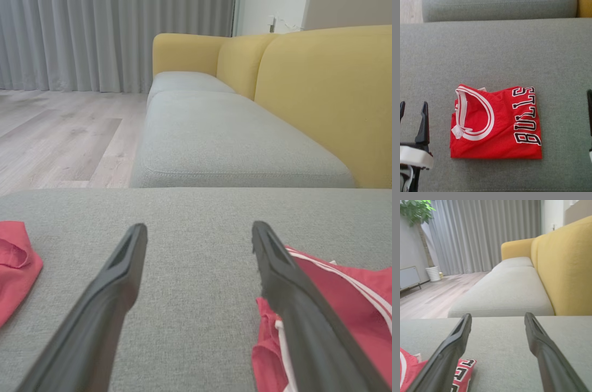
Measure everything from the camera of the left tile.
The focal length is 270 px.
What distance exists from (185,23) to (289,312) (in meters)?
3.889

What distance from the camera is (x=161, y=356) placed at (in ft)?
0.636

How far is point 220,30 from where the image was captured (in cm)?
336.9

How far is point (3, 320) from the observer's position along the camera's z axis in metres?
0.205

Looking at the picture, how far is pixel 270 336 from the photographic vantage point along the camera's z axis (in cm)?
19.4

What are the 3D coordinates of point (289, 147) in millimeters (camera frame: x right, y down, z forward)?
(249, -128, 708)

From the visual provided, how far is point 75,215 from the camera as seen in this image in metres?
0.360

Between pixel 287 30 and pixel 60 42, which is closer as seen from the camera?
pixel 287 30

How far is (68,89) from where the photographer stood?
3496mm

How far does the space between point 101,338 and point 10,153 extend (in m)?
1.814

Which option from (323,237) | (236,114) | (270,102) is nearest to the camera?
(323,237)

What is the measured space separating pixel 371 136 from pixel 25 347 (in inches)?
31.56

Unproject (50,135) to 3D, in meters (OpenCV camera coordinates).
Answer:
(-1.012, -0.424, 1.861)

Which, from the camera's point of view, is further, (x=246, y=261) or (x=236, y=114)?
(x=236, y=114)

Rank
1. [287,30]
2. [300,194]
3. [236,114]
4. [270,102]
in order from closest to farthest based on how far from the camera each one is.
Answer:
[300,194] → [236,114] → [270,102] → [287,30]

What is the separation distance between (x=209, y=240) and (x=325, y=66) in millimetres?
867

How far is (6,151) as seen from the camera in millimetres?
1560

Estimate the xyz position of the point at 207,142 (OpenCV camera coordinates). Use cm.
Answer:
(2.9, -13.8, 69.9)

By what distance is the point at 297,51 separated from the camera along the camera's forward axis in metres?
1.080

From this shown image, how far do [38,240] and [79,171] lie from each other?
1151mm

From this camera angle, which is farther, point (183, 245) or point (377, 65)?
point (377, 65)

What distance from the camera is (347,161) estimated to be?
2.488 feet

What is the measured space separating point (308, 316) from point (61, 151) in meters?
1.769
